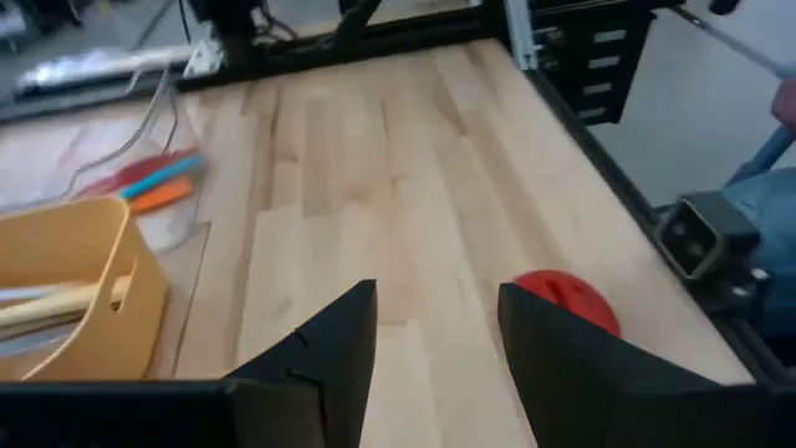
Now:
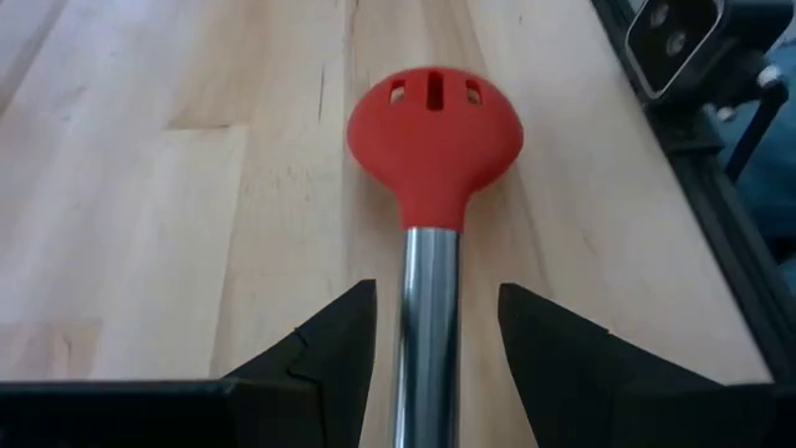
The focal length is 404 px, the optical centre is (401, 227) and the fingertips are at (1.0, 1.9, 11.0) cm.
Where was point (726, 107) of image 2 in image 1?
[738, 286]
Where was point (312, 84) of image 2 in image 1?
[451, 284]
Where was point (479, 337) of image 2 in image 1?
out of view
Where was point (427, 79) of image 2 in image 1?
[545, 284]
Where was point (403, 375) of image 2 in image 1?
out of view
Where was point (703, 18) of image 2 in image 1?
[709, 238]
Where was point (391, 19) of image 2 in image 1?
[489, 229]
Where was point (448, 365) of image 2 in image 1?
out of view
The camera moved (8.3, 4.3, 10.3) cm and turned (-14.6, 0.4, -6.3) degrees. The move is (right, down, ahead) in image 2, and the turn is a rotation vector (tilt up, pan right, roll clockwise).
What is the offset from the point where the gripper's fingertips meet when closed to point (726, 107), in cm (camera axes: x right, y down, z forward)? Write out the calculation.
Match in image 1: (738, 286)
Lens distortion: small
Corrected for the turn = (738, 286) rotated by (14.6, -0.4, 6.3) degrees = (725, 218)
Parallax in y = 218 - 107 = 111 px
Pixels from centre = 218 - 227 = -9 px
Depth = (focal length * move down - pixels from centre * move ahead) / parallax = (404 * 4.3 - (-9) * 10.3) / 111 = (1737.2 - (-92.7)) / 111 = 1829.9 / 111 = 16.5 cm
Right of the camera ~ 13.5 cm
Down from the camera ~ -5.0 cm
Offset = (right, down, depth) - fingertips = (13.5, -5.0, 16.5) - (1.0, 1.9, 11.0) = (12.5, -6.9, 5.5) cm
Between the fingers? no
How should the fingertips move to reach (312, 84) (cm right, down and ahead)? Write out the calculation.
Match in image 1: (451, 284)
Lens distortion: small
Corrected for the turn = (451, 284) rotated by (14.6, -0.4, 6.3) degrees = (447, 186)
Parallax in x = 447 - 312 = 135 px
Pixels from centre = 447 - 401 = 46 px
Depth = (focal length * move right - pixels from centre * move ahead) / parallax = (404 * 8.3 - 46 * 10.3) / 135 = (3353.2 - 473.8) / 135 = 2879.4 / 135 = 21.3 cm
Right of the camera = (x - centre x) * depth / focal length = (312 - 401) * 21.3 / 404 = -4.7 cm
Down from the camera = (y - centre y) * depth / focal length = (84 - 227) * 21.3 / 404 = -7.5 cm
Offset = (right, down, depth) - fingertips = (-4.7, -7.5, 21.3) - (1.0, 1.9, 11.0) = (-5.7, -9.4, 10.3) cm
Between the fingers? no
